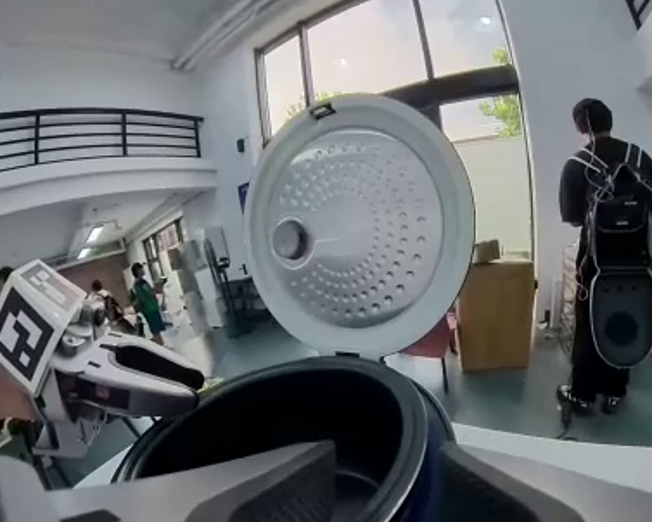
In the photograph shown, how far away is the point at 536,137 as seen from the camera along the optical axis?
1884 mm

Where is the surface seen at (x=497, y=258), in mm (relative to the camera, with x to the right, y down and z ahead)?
(1066, -55, 1442)

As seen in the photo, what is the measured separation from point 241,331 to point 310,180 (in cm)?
376.9

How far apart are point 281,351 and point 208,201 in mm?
3198

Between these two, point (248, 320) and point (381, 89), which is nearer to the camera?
point (381, 89)

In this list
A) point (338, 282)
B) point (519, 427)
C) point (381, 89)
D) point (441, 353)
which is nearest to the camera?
point (338, 282)

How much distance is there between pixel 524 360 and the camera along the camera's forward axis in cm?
140.6

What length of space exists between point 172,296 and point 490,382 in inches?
224.20

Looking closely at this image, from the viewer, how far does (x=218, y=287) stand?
405.6 centimetres

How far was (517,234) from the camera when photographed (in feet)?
7.49

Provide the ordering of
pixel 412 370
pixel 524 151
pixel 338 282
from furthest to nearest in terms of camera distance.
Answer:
pixel 524 151 → pixel 412 370 → pixel 338 282

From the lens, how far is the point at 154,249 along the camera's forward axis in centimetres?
618.7

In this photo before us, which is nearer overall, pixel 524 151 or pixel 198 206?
pixel 524 151

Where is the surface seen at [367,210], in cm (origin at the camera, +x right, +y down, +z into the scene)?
(3.9, -5.0, 25.6)

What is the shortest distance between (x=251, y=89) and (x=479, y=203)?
12.016 feet

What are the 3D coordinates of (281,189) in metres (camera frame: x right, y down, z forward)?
(-0.053, -0.084, 0.316)

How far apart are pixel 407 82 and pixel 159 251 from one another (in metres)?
6.00

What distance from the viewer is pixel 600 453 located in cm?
17.8

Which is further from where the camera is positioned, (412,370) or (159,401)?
(412,370)

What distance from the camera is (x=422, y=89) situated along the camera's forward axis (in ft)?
8.61

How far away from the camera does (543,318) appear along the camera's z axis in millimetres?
1982

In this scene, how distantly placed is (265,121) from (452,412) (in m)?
4.39

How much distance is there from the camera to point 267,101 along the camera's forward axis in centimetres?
395.5
